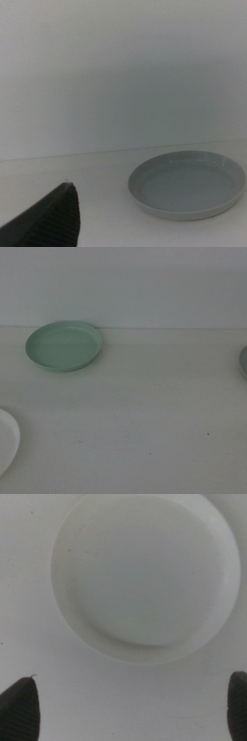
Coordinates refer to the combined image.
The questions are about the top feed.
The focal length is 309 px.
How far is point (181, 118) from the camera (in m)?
0.635
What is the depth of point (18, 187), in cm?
56.1
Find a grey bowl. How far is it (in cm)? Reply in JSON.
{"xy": [187, 183], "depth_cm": 51.0}
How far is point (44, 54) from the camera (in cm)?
59.0
